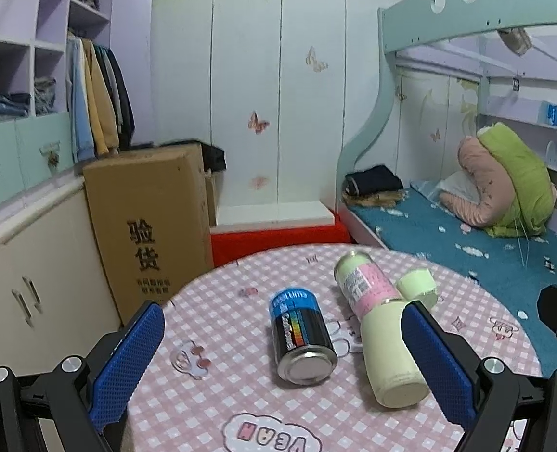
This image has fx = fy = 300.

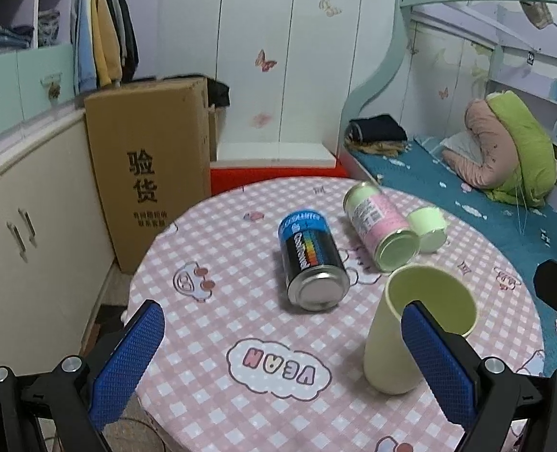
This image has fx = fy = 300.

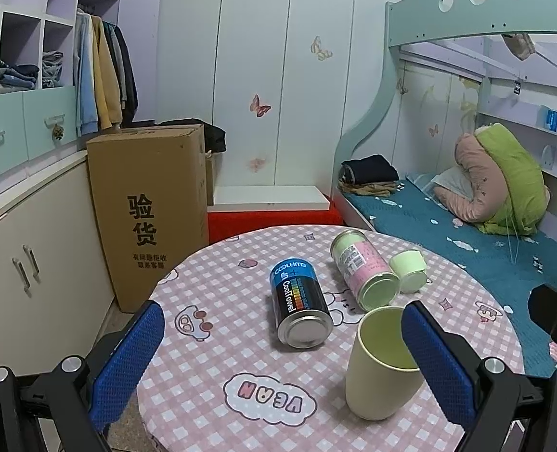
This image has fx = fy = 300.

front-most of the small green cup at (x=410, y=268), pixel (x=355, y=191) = small green cup at (x=410, y=268)
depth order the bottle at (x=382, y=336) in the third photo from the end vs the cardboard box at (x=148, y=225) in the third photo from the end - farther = cardboard box
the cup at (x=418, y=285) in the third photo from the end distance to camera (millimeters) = 392
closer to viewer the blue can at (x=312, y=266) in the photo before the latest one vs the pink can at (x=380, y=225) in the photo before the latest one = blue can
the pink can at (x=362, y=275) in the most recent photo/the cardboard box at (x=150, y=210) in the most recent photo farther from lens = cardboard box
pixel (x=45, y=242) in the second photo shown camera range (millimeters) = 715
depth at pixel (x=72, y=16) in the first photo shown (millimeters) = 922
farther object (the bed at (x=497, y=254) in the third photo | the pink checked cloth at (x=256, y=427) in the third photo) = bed
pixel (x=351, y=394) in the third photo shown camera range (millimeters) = 242
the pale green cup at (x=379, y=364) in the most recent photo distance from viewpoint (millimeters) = 202
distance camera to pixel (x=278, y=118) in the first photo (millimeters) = 1685
